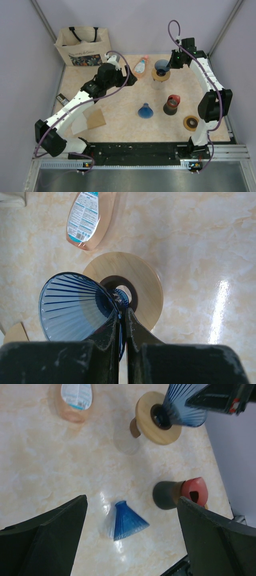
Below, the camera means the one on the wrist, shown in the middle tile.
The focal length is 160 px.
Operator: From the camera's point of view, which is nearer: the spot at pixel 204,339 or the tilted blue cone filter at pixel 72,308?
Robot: The tilted blue cone filter at pixel 72,308.
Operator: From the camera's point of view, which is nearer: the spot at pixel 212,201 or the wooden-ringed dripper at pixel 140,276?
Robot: The wooden-ringed dripper at pixel 140,276.
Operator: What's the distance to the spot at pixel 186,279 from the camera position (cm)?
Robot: Approx. 30.6 centimeters.
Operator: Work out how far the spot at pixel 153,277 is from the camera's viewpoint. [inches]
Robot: Approx. 7.2 inches.
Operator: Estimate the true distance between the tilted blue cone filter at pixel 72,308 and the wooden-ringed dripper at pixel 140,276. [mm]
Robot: Approx. 85 millimeters.
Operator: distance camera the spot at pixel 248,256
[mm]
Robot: Approx. 264 millimeters.
